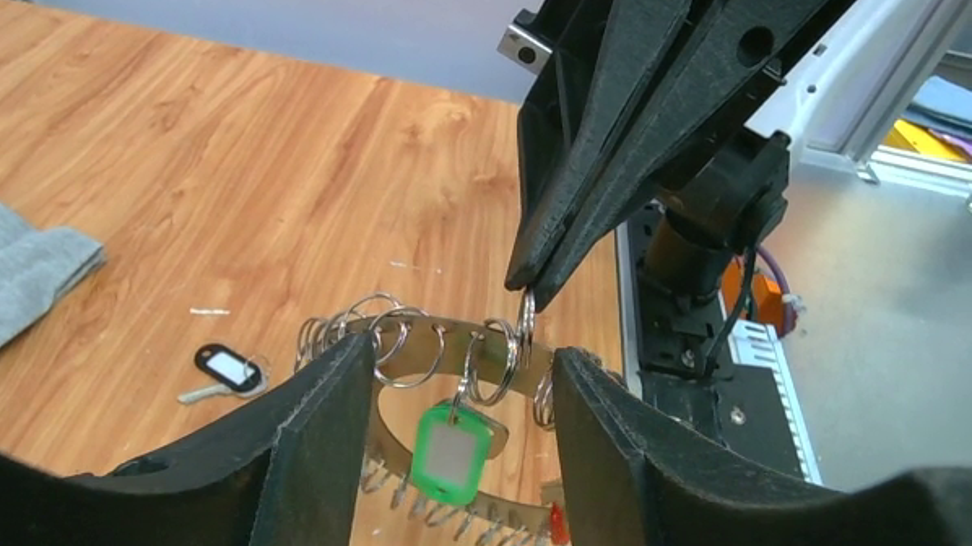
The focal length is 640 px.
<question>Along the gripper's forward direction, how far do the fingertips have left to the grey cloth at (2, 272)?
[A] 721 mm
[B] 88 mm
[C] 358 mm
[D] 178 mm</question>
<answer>D</answer>
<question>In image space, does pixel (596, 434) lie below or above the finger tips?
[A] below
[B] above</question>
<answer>A</answer>
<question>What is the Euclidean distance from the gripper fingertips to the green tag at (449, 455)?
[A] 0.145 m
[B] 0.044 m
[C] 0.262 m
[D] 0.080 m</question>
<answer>B</answer>
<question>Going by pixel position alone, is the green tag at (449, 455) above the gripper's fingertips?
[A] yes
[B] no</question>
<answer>B</answer>
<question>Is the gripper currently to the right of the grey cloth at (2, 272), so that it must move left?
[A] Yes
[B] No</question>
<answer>A</answer>
